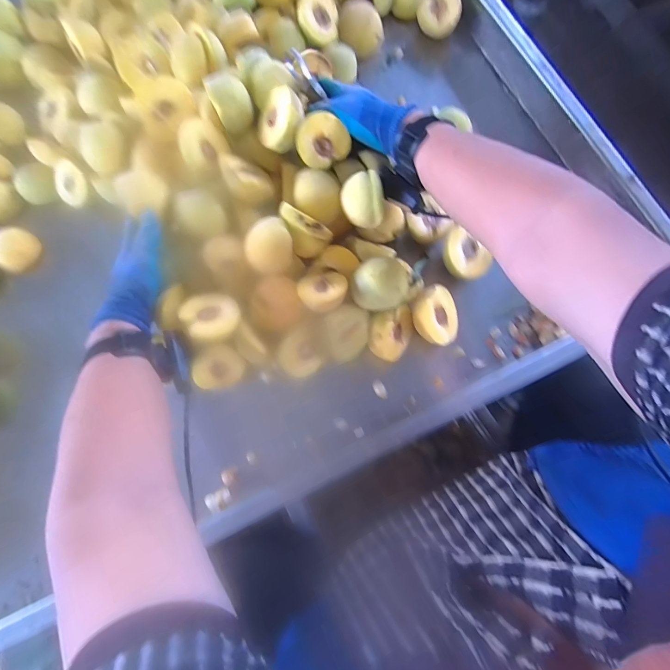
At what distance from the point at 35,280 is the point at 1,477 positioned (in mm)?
278

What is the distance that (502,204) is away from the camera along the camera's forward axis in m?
0.306

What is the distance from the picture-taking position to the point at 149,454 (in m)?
0.296

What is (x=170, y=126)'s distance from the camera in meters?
0.449

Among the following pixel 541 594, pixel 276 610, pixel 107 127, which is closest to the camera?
pixel 541 594

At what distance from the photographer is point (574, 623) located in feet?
0.559

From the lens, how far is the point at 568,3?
1.173 m

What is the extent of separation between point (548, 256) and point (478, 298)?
18.9 cm

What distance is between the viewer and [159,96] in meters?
0.439

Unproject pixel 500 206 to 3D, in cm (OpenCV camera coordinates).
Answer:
(14.6, -11.3, 30.7)

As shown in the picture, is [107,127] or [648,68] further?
[648,68]

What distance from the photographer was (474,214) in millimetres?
337

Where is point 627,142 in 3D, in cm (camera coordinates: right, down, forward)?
(96.4, -63.7, 114.4)

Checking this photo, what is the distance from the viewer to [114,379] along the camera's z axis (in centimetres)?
32.2

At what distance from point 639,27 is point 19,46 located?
1573 mm

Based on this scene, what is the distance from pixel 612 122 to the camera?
1188 mm

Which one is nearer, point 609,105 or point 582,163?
point 582,163

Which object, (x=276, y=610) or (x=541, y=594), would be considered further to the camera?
(x=276, y=610)

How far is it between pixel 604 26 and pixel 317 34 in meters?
1.218

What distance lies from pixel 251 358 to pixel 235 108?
12.38 inches

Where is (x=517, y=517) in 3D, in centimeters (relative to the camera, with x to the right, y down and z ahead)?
(13.3, 13.2, 25.6)

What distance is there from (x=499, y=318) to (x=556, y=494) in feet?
0.894

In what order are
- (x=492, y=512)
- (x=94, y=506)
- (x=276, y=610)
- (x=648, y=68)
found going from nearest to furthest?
(x=94, y=506) → (x=492, y=512) → (x=276, y=610) → (x=648, y=68)
